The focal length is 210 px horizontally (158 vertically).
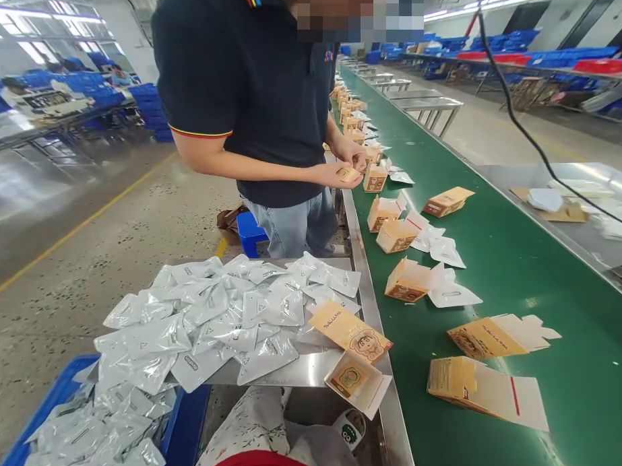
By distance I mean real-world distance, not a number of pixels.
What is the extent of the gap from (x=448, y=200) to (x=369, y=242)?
0.359 m

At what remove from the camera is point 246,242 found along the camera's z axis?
1.193m

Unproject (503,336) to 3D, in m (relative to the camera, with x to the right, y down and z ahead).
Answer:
(0.321, 0.230, 0.364)

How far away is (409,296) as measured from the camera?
0.532 m

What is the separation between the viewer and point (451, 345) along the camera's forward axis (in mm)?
513

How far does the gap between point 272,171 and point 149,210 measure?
93.84 inches

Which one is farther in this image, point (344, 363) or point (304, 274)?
point (304, 274)

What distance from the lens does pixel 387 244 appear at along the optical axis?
0.662 m

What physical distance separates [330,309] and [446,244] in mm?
504

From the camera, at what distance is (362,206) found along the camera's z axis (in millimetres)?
1044

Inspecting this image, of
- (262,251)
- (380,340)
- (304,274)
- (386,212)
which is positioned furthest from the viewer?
(262,251)

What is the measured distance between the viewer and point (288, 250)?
92.5cm

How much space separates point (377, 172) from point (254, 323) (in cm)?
83.2

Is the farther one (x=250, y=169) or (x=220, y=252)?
(x=220, y=252)

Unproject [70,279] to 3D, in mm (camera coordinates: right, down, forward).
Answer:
(-1950, 500, 1643)

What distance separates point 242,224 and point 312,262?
0.776m

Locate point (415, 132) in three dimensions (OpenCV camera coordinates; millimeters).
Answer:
(698, -895, 1476)

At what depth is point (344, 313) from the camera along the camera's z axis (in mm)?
419

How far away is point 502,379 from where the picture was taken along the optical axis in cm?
34.2

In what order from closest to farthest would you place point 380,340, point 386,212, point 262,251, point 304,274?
point 380,340 < point 304,274 < point 386,212 < point 262,251

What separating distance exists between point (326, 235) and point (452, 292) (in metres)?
0.747

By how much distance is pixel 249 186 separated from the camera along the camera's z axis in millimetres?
649
